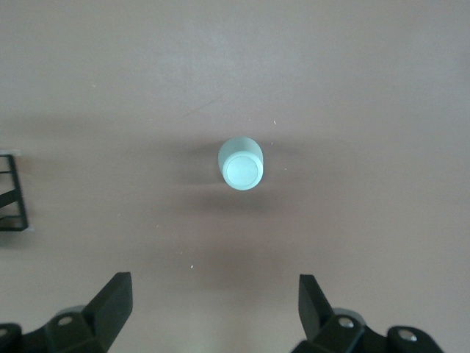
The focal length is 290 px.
Question: From where the fingers are now, what move reaches the light blue cup? Give all three directions. Give it in cm. Answer in JSON. Count right and up and forward as positive.
Answer: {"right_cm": 2, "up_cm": 6, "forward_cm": 23}

